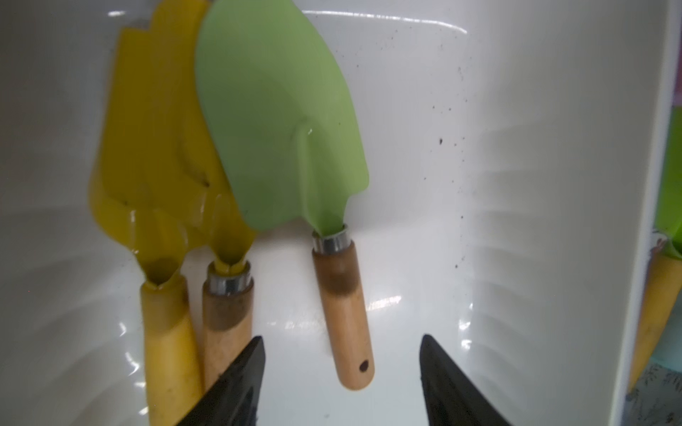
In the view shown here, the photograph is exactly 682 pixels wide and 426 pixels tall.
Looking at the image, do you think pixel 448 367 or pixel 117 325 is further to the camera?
pixel 117 325

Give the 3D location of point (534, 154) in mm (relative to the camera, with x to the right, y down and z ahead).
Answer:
(95, -27, 117)

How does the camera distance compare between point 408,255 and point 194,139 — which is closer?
point 194,139

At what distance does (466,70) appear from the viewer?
0.433ft

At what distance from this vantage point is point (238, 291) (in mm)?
103

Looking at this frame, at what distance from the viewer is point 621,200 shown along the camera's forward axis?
0.299 ft

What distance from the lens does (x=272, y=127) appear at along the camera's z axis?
9.8cm

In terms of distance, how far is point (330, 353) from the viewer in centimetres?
14.8

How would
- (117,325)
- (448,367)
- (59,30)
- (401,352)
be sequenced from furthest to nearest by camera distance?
(401,352) > (117,325) > (59,30) > (448,367)

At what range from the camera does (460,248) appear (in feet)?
0.498

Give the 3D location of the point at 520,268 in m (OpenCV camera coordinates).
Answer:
(0.098, 0.029, 0.131)

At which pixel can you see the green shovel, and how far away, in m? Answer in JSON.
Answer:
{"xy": [280, 129], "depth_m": 0.100}

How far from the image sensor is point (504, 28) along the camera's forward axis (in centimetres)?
11.6

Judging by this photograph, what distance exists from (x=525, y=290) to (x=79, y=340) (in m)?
0.222

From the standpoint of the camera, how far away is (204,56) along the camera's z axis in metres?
0.088

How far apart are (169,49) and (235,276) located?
85 mm

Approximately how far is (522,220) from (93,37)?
0.216 metres

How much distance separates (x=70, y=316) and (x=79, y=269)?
0.019m
